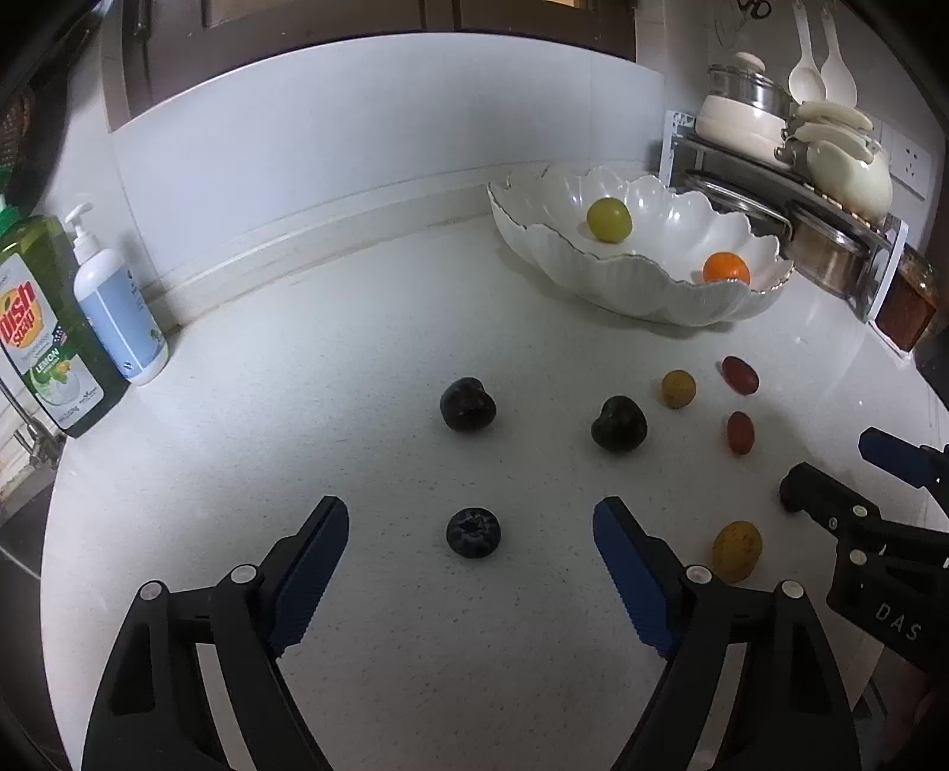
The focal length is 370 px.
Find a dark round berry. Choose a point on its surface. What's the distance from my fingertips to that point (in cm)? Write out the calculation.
Where the fingertips would meet: pixel (469, 497), depth ≈ 13.1 cm
Dark round berry: pixel (466, 405), depth ≈ 17.9 cm
Forward = object depth − fingertip depth = 17.9 − 13.1 = 4.8 cm
Right of the fingertips ≈ -0.2 cm
Down from the fingertips ≈ -3.3 cm
Total distance = √(forward² + right² + down²) = √(4.8² + (-0.2)² + (-3.3)²) = 5.8 cm
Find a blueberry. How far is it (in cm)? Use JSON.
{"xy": [473, 534], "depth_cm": 14.1}
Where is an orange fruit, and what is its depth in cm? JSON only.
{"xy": [723, 263], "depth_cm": 24.1}
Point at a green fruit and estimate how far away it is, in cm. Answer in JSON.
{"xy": [608, 217], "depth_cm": 30.6}
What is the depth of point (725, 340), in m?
0.234
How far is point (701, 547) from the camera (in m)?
0.136
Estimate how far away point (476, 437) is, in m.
0.189
